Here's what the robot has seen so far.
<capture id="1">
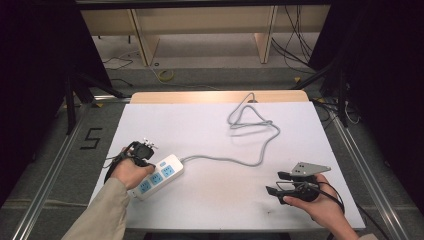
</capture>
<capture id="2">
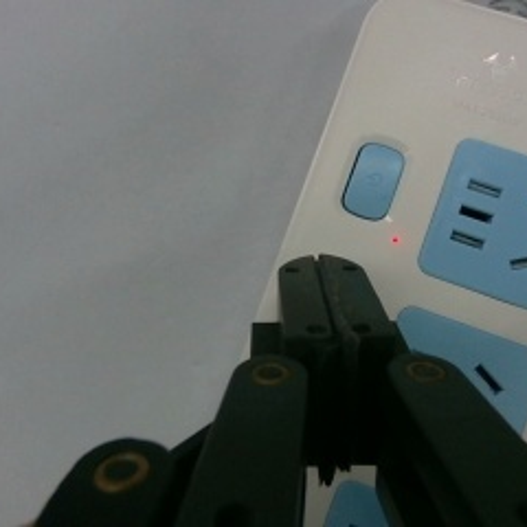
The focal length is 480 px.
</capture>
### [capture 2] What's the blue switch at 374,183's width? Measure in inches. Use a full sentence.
From the image, the width of the blue switch at 374,183 is estimated at 0.5 inches.

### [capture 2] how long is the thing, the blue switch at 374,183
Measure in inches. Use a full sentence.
At its longest, the blue switch at 374,183 measures roughly 0.7 inches.

